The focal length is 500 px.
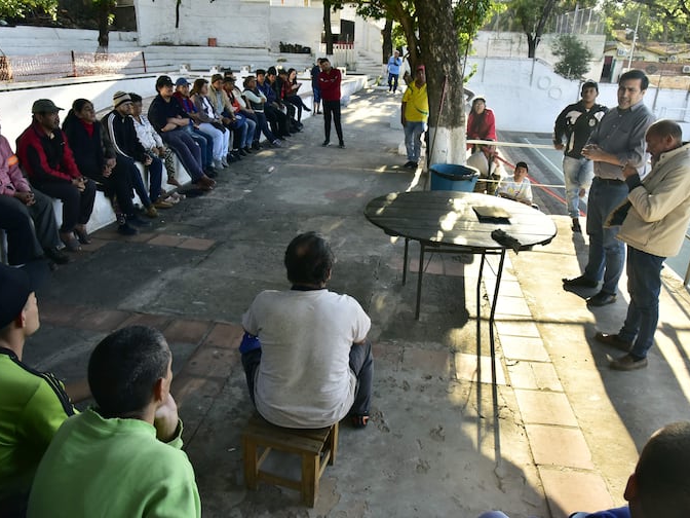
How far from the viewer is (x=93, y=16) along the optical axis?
85.8ft

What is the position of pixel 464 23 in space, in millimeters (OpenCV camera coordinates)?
(2139, -4224, 9085)

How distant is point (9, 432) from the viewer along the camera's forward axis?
4.60 feet

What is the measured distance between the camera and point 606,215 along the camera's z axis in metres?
4.10

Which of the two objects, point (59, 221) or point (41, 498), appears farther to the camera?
point (59, 221)

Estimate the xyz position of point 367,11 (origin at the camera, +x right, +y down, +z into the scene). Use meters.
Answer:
(0.59, -6.67, 13.61)

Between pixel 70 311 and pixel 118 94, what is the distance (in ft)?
9.20

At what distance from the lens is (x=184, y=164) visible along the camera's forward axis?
6.39 meters

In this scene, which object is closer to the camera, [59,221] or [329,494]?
[329,494]

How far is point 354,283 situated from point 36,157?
2.95m

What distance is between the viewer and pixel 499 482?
7.69 ft

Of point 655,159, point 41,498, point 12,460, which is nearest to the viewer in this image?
point 41,498

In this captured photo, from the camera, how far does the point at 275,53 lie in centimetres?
2772

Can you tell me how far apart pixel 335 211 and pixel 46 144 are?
305 centimetres

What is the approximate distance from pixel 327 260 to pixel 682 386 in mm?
2505

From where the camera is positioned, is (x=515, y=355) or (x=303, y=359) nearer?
(x=303, y=359)

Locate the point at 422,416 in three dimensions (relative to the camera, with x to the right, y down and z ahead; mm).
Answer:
(417, 850, 2727)

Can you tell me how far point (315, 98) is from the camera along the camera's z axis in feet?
45.4

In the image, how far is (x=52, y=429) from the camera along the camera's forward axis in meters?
1.42

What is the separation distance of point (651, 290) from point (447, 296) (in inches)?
55.8

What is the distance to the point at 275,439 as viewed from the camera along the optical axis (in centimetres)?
203

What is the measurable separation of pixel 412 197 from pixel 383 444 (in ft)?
7.24

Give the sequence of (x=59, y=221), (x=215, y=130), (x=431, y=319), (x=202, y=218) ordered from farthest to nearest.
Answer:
(x=215, y=130) → (x=202, y=218) → (x=59, y=221) → (x=431, y=319)
